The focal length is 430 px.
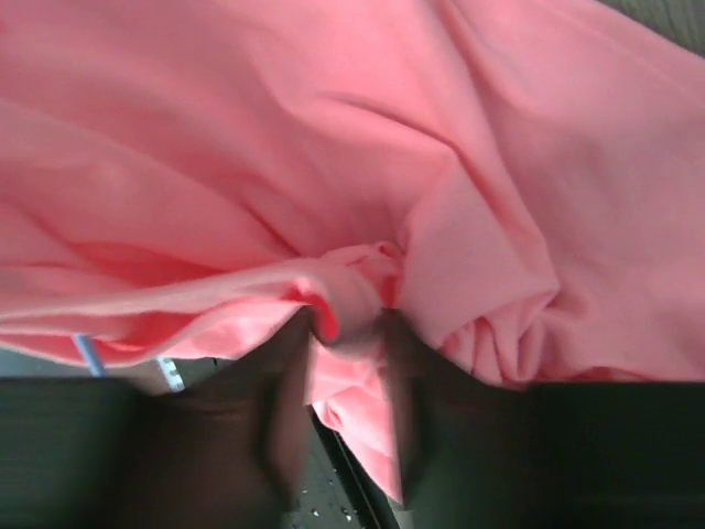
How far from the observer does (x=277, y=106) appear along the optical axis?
166mm

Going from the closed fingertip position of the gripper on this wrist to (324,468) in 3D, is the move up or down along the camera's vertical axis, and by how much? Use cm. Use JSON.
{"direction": "down", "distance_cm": 11.7}

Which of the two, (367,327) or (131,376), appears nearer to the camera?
(367,327)

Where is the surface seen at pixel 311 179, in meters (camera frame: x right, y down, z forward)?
(-0.017, -0.034, 0.171)

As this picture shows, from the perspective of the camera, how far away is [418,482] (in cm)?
6.7

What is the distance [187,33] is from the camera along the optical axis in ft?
0.536

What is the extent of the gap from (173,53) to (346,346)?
0.130m

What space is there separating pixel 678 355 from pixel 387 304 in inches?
4.32

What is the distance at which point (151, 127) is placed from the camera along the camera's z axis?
0.559ft

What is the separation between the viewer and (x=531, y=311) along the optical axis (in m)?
0.155

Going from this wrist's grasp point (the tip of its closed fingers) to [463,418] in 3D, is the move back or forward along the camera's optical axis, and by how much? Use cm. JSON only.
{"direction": "back", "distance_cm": 10.5}

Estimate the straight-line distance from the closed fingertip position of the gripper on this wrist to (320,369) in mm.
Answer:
40

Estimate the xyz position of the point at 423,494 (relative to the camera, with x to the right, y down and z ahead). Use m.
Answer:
(0.011, 0.037, 0.068)

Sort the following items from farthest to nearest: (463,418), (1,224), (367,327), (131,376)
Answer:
(131,376), (1,224), (367,327), (463,418)

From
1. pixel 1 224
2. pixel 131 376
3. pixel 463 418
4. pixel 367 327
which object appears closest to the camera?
pixel 463 418

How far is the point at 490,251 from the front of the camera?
0.480 feet

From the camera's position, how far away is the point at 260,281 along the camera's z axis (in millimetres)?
142

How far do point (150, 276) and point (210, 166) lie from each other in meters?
0.051

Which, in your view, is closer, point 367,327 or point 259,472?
point 259,472

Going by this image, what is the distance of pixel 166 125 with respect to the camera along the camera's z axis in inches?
6.69

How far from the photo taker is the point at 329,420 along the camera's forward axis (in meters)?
0.212

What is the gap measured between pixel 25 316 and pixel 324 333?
0.109 metres

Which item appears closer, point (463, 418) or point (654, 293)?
point (463, 418)

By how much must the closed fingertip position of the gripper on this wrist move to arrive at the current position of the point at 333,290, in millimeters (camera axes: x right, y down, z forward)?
(-4, -10, -13)

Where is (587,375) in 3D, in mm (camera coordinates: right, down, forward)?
(92, 44, 169)

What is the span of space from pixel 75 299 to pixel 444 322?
0.132 meters

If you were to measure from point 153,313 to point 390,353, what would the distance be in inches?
4.05
